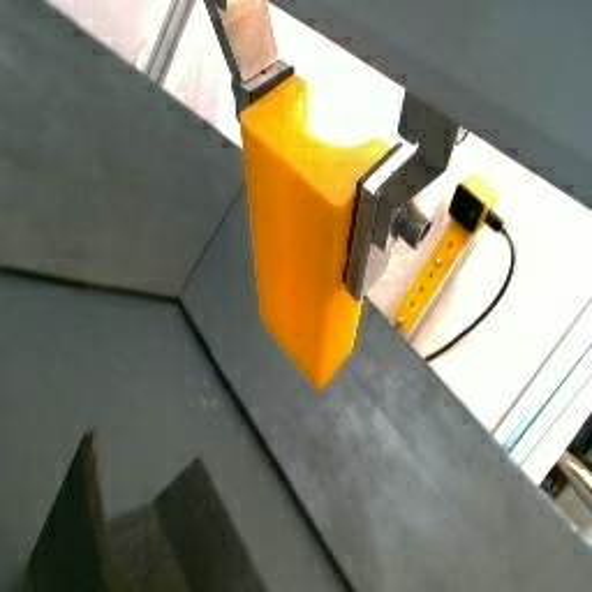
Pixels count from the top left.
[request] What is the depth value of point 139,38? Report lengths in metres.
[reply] 0.89 metres or so.
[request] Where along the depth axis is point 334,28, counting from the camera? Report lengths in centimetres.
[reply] 8 centimetres from the camera.
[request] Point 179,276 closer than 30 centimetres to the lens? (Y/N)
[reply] N
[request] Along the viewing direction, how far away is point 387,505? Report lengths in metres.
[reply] It's roughly 0.36 metres from the lens.
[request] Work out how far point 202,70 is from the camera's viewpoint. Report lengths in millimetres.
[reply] 832 millimetres from the camera.
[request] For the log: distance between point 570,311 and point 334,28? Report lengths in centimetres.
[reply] They're about 50 centimetres apart.
